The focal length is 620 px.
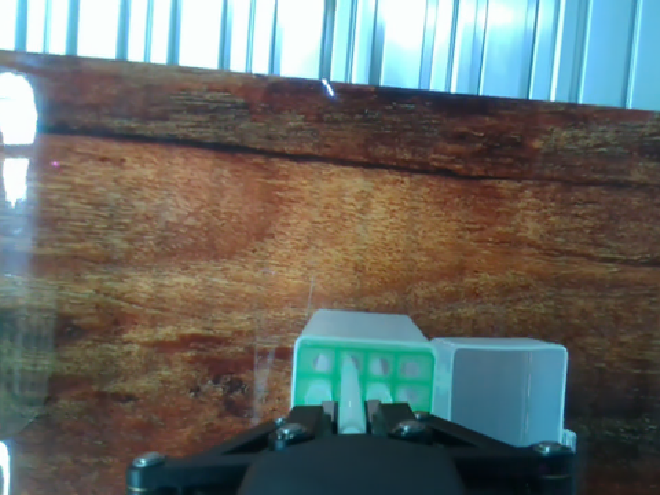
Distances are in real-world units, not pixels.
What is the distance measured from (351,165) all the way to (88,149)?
0.683 feet

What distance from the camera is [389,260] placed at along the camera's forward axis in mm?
502

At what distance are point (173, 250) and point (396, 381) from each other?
22.7 cm

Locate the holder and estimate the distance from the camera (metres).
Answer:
(367, 360), 0.373 metres

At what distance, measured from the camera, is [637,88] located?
1.602 ft

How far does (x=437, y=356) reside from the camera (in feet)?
1.299

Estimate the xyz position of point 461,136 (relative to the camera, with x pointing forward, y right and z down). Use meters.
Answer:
(0.492, 0.105, -0.089)

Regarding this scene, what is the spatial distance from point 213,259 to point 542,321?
272 millimetres

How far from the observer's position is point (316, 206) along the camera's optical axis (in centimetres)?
50.1

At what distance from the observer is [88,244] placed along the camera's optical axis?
20.04 inches

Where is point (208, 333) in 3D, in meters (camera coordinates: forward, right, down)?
(0.511, -0.098, 0.070)

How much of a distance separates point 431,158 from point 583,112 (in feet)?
0.418

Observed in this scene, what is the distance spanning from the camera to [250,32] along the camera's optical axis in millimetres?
495

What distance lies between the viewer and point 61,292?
20.18 inches

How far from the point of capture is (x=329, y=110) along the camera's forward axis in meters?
0.495
